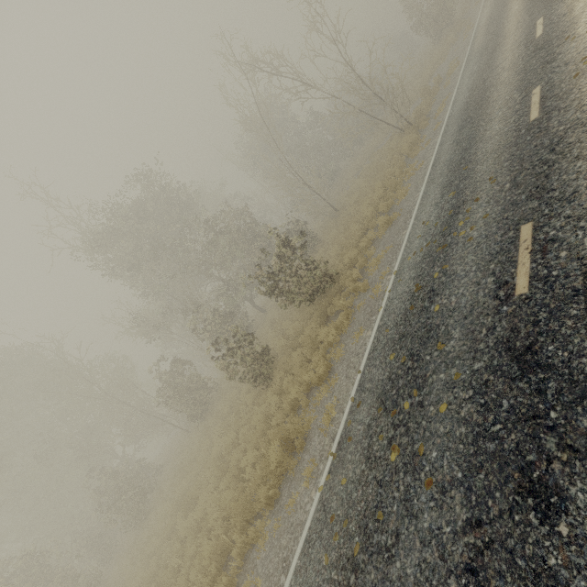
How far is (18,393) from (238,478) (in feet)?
74.9

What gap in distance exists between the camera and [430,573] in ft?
10.7

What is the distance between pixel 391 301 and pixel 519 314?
11.7ft

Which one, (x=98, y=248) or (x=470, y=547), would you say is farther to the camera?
(x=98, y=248)

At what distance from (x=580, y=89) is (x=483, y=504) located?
7.75 metres

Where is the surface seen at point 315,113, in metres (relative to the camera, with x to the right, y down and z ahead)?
(2.16, -17.34, 28.23)

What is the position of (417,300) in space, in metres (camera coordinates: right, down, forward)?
(2.77, 0.15, 6.54)

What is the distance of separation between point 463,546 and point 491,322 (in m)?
2.87

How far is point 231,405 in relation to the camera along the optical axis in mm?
16031

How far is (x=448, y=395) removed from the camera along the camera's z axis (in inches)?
172

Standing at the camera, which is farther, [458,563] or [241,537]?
[241,537]

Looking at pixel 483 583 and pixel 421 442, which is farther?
pixel 421 442

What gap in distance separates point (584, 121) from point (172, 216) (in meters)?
21.8

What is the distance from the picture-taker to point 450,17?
2323 centimetres

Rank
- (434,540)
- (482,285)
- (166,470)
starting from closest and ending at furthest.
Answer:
1. (434,540)
2. (482,285)
3. (166,470)

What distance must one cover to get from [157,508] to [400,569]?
58.1 ft

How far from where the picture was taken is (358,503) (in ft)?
15.5

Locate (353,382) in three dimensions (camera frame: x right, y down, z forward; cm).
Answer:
(149, 219, 726)

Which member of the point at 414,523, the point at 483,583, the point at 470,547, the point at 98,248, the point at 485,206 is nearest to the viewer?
the point at 483,583

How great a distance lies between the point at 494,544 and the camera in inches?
115

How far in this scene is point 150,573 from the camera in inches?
437

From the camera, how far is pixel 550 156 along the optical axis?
17.8 feet

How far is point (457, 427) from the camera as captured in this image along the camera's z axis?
3961mm
